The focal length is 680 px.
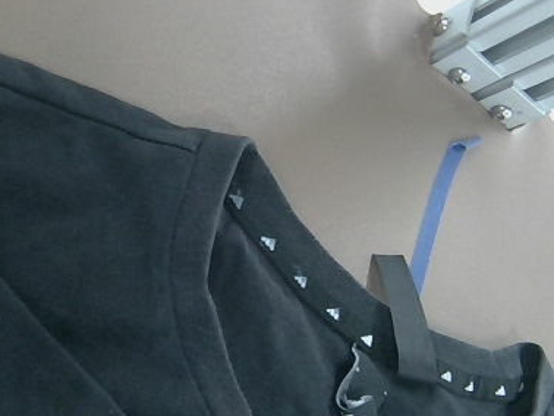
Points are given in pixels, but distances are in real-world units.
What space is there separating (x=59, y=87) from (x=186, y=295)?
83 millimetres

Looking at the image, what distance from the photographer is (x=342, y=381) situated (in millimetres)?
271

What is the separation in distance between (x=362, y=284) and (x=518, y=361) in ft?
0.307

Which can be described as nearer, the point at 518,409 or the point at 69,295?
the point at 69,295

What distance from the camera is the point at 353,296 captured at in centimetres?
28.4

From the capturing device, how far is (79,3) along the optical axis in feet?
0.811

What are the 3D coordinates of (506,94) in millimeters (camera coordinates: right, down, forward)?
(112, -55, 346)

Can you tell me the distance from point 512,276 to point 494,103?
88 mm

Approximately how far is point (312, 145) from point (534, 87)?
0.124 metres

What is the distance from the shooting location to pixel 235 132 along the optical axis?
274 millimetres

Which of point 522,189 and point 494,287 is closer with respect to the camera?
point 494,287

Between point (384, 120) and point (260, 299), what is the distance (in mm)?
115

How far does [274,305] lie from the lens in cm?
26.1

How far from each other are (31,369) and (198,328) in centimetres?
5.9

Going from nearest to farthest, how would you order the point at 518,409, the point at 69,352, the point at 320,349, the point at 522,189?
the point at 69,352
the point at 320,349
the point at 518,409
the point at 522,189

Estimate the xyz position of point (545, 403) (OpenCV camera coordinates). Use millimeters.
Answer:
(126, 92, 326)

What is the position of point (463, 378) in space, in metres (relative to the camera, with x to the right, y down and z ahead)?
(0.082, 0.075, 0.303)

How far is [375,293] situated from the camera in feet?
0.970

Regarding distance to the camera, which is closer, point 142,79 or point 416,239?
point 142,79

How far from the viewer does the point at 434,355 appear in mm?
290

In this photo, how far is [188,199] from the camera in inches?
9.60

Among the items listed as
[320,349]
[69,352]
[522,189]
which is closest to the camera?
[69,352]

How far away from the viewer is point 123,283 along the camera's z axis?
0.745 ft
